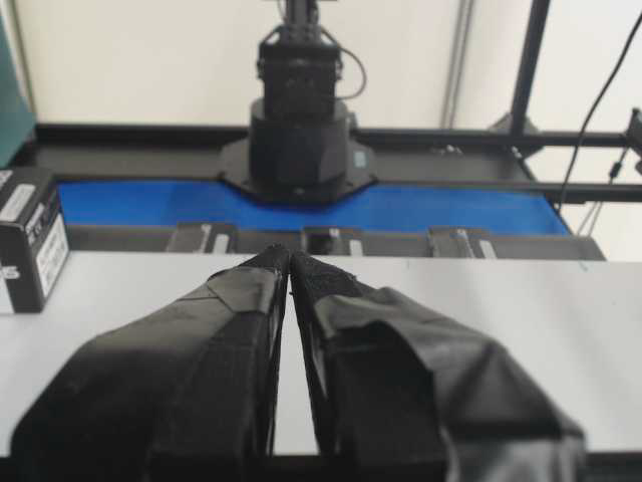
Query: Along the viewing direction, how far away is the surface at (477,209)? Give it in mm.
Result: about 776 millimeters
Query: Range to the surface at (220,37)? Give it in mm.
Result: about 1560 millimeters
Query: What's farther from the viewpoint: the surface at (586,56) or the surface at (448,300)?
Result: the surface at (586,56)
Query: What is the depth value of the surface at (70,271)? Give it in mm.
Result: about 354 millimeters
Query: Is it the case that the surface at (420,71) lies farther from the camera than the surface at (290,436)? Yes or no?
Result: yes
